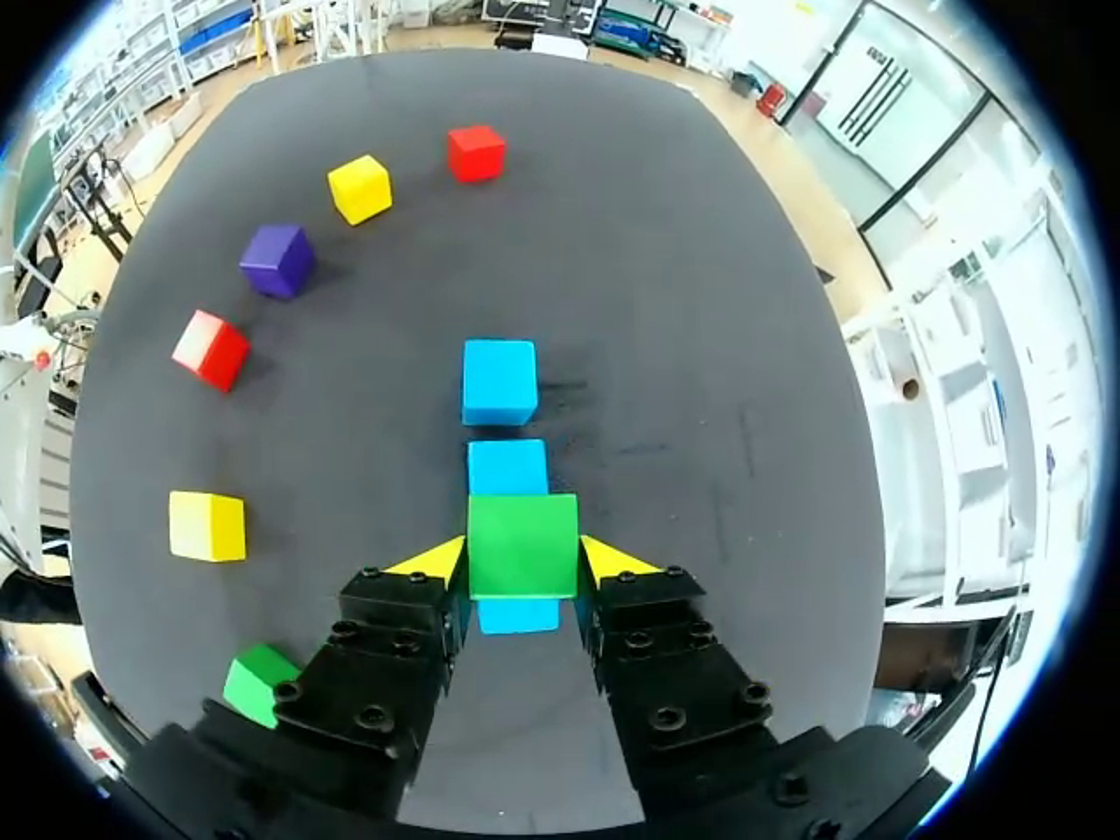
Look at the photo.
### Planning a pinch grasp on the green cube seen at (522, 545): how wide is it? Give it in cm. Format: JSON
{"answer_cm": 3}

